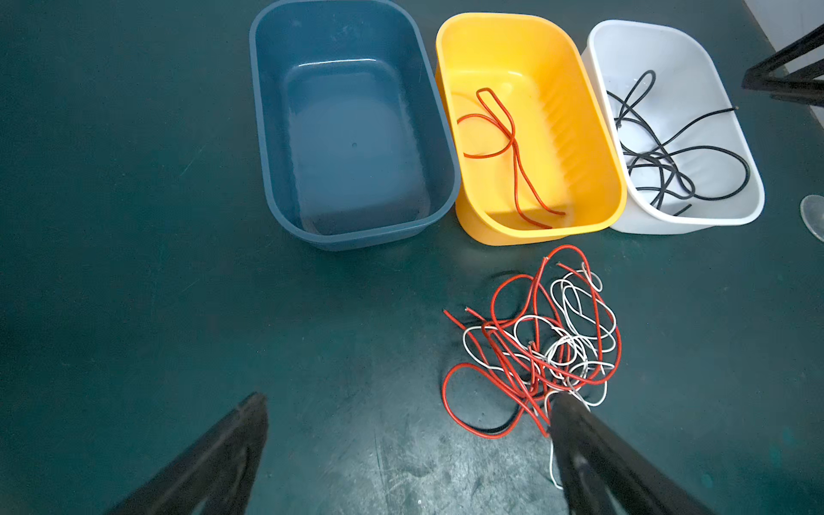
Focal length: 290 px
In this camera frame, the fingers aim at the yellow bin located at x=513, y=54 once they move up.
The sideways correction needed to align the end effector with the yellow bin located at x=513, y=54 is 5.1 inches to the right.
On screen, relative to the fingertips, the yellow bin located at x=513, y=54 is higher.
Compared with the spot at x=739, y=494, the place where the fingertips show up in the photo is higher.
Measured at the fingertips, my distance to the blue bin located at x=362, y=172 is 10.1 inches.
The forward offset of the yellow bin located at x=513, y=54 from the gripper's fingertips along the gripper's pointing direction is 14.0 inches.
